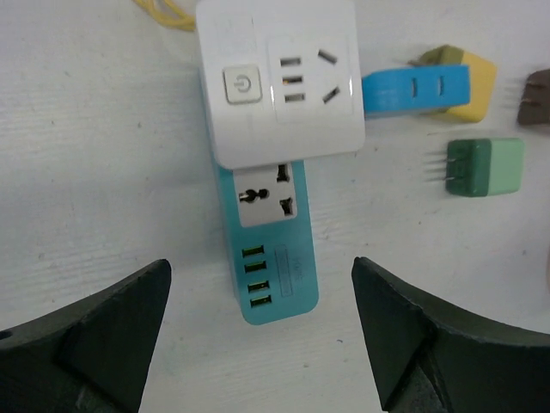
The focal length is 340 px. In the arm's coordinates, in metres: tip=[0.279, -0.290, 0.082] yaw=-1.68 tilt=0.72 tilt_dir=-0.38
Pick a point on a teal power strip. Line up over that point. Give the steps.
Teal power strip: at (271, 255)
Going straight down, the gripper lands at: (247, 241)
Gap right in the image ≈ 0.014 m
Gap up in the image ≈ -0.010 m
Image right, in the arm's axes = (cos(yaw), sin(yaw)) = (cos(-1.68), sin(-1.68)) = (-0.109, -0.994)
Image up, in the arm's axes = (-sin(yaw), cos(yaw)) = (0.994, -0.109)
Move = gap right × image right + gap up × image up = 0.014 × (-0.109, -0.994) + (-0.010) × (0.994, -0.109) = (-0.011, -0.013) m
Target = tip + move = (0.279, -0.290) + (-0.011, -0.013) = (0.268, -0.303) m
Distance to move = √((-0.011)² + (-0.013)²) = 0.017 m
Lined up before the move (within 0.02 m)? 0.017 < 0.02, so yes
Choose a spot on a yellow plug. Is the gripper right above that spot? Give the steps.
Yellow plug: at (473, 112)
Going straight down, the gripper lands at: (247, 241)
Gap right in the image ≈ 0.151 m
Gap up in the image ≈ 0.078 m
Image right, in the arm's axes = (cos(yaw), sin(yaw)) = (cos(-1.68), sin(-1.68)) = (-0.109, -0.994)
Image up, in the arm's axes = (-sin(yaw), cos(yaw)) = (0.994, -0.109)
Move = gap right × image right + gap up × image up = 0.151 × (-0.109, -0.994) + 0.078 × (0.994, -0.109) = (0.061, -0.159) m
Target = tip + move = (0.279, -0.290) + (0.061, -0.159) = (0.340, -0.449) m
Distance to move = √(0.061² + (-0.159)²) = 0.170 m
Lined up (within 0.02 m)? 0.170 ≥ 0.02, so no
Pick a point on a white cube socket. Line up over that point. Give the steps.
White cube socket: at (281, 73)
Going straight down, the gripper lands at: (247, 241)
Gap right in the image ≈ 0.004 m
Gap up in the image ≈ 0.077 m
Image right, in the arm's axes = (cos(yaw), sin(yaw)) = (cos(-1.68), sin(-1.68)) = (-0.109, -0.994)
Image up, in the arm's axes = (-sin(yaw), cos(yaw)) = (0.994, -0.109)
Move = gap right × image right + gap up × image up = 0.004 × (-0.109, -0.994) + 0.077 × (0.994, -0.109) = (0.076, -0.012) m
Target = tip + move = (0.279, -0.290) + (0.076, -0.012) = (0.355, -0.302) m
Distance to move = √(0.076² + (-0.012)²) = 0.077 m
Lined up before the move (within 0.02 m)? 0.077 ≥ 0.02, so no
